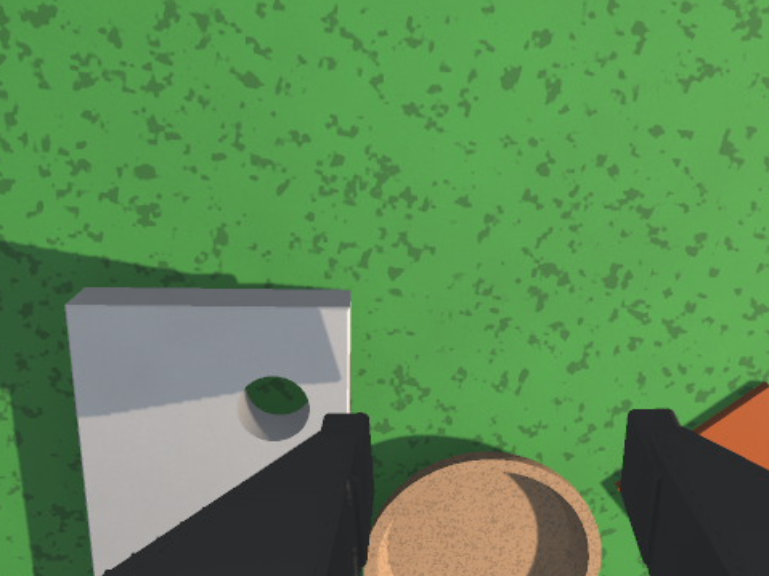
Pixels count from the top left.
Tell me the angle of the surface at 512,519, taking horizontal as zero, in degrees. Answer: About 0°
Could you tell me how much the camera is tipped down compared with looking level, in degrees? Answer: About 72°
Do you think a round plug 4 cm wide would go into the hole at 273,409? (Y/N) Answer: N
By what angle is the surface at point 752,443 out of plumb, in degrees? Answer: About 90°
